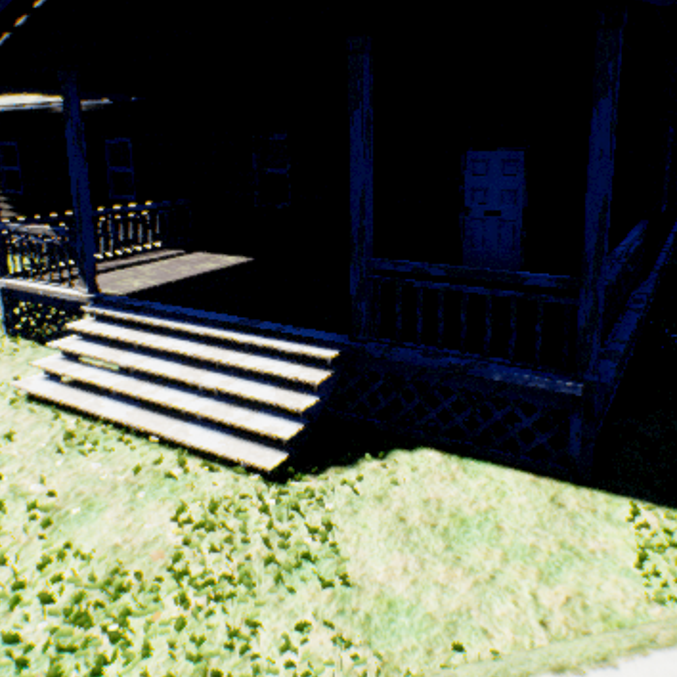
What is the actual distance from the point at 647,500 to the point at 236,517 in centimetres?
389

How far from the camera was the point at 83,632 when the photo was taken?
463cm

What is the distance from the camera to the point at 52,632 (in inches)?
181

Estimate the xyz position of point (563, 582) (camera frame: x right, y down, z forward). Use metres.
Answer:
(1.75, 1.86, 5.05)

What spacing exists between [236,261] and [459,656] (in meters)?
9.48

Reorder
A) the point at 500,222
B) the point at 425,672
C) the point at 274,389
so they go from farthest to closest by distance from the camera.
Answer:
1. the point at 500,222
2. the point at 274,389
3. the point at 425,672

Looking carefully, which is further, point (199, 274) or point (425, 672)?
point (199, 274)

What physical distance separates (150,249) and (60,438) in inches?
286

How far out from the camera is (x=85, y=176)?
9211 mm

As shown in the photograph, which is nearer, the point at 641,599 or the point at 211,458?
the point at 641,599

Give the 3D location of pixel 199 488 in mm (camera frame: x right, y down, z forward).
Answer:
(-1396, 1463, 6360)

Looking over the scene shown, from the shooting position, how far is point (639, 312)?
8.28m

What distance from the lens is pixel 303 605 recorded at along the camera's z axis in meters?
4.85

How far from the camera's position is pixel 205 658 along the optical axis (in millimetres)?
4399

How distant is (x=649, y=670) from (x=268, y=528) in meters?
3.03

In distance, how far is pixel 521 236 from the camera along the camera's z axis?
10.8m

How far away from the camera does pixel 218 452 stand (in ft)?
22.0

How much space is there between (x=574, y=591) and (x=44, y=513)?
15.4ft

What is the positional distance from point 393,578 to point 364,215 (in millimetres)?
3660

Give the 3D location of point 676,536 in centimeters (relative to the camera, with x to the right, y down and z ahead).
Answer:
(292, 167, 557)

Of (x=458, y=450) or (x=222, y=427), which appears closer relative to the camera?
(x=458, y=450)

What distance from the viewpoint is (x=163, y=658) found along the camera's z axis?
4405 millimetres

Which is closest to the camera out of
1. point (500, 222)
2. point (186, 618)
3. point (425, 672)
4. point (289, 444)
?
point (425, 672)
